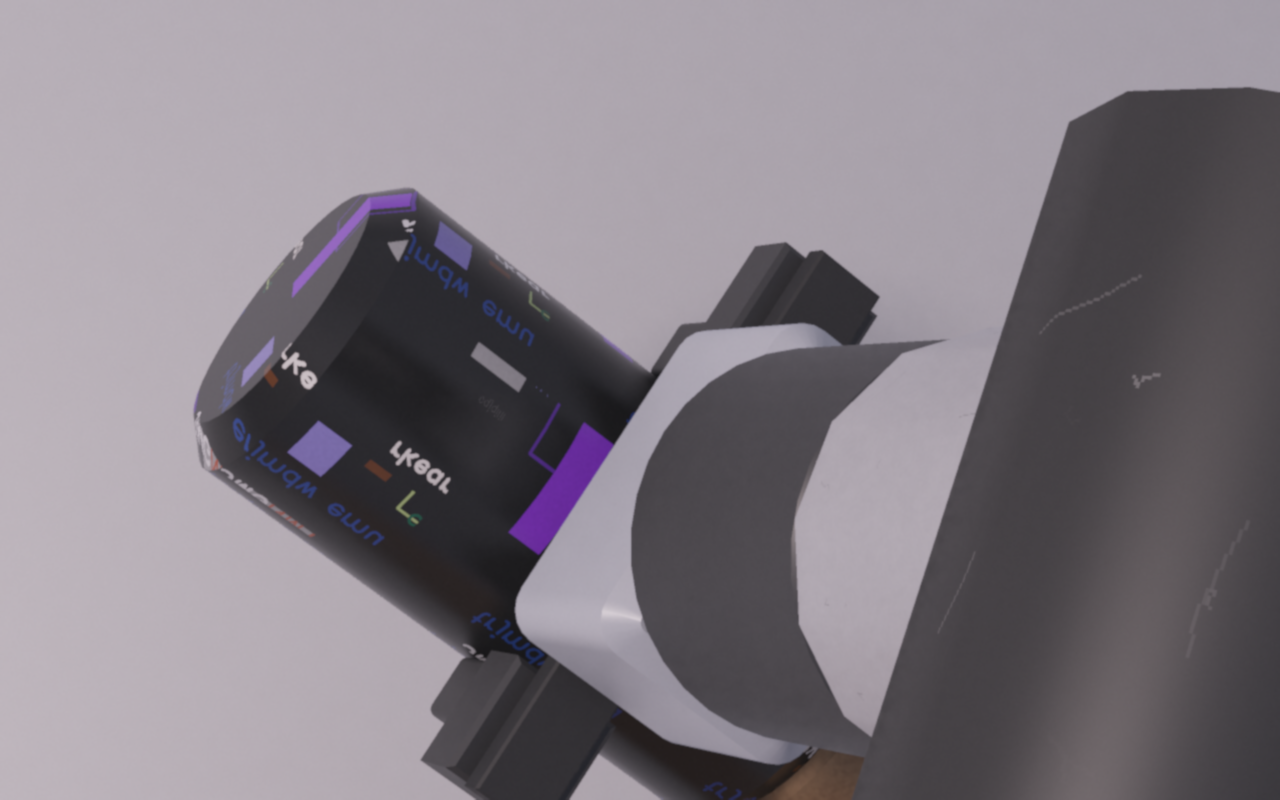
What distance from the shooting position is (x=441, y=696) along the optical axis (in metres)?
0.57

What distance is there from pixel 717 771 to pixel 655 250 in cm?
18.8

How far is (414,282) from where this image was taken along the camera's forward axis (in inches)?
21.49

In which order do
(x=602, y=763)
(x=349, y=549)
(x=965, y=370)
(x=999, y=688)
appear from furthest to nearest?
(x=602, y=763)
(x=349, y=549)
(x=965, y=370)
(x=999, y=688)

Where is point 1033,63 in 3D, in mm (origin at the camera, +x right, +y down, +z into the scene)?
(91, -78, 746)

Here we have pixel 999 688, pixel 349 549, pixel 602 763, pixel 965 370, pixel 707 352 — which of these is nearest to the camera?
pixel 999 688

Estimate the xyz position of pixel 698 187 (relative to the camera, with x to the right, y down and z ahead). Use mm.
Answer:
(13, -49, 739)

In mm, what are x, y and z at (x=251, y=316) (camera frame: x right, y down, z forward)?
(-70, -15, 581)

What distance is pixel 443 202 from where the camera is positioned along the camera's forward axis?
737 millimetres

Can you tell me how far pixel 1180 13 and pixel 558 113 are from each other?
0.483 feet

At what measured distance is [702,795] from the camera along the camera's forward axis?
583 mm

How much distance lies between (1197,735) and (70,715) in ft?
1.39

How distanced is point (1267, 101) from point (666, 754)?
25.1 cm

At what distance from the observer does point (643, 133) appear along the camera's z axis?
74.1cm

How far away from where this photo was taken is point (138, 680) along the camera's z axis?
2.345 ft

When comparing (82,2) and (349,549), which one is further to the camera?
(82,2)

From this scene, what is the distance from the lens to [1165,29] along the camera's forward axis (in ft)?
2.45

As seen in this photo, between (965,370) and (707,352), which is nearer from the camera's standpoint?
(965,370)

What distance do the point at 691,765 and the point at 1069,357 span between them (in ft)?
0.76

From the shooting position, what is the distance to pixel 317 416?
0.54 m

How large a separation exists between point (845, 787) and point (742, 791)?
19mm

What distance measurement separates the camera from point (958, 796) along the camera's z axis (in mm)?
348
